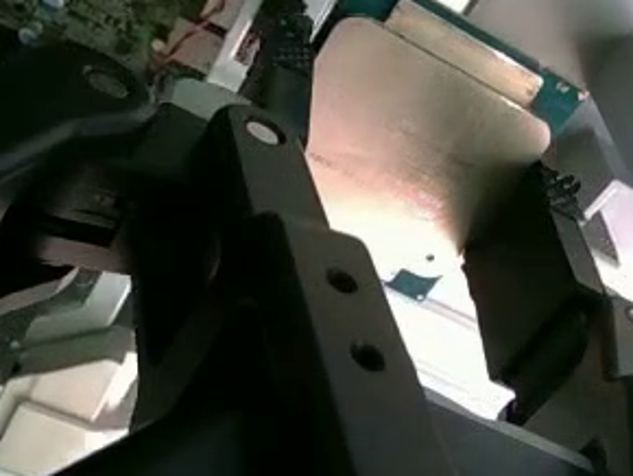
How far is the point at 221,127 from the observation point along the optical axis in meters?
0.109

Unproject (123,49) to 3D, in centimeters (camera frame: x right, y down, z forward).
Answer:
(-7.8, -7.7, 35.3)

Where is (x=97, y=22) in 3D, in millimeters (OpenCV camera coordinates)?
(-88, -86, 346)

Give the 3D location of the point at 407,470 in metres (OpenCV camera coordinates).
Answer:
(0.007, 0.018, 0.069)

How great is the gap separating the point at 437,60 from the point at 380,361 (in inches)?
2.85

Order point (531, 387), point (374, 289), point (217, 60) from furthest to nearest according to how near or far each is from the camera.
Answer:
1. point (217, 60)
2. point (531, 387)
3. point (374, 289)

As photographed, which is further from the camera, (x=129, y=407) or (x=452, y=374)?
(x=452, y=374)

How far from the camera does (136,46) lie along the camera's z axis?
351 mm

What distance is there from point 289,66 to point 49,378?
0.517 feet

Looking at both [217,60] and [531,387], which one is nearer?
[531,387]

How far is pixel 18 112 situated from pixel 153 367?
0.032 m

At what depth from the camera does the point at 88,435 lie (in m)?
0.264

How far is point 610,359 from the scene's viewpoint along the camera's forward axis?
10.7 centimetres

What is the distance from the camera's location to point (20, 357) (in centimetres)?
26.3

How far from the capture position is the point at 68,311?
0.847ft

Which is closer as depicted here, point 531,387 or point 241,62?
point 531,387

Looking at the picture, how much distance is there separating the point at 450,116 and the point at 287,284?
0.245ft

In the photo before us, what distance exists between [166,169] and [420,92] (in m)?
0.055

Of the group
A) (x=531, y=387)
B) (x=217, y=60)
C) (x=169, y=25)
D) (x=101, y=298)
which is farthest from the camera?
(x=169, y=25)

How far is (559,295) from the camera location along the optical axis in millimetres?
127

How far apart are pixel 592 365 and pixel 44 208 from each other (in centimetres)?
7.0

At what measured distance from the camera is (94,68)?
4.15 inches

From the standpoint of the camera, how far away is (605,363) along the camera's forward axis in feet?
0.353
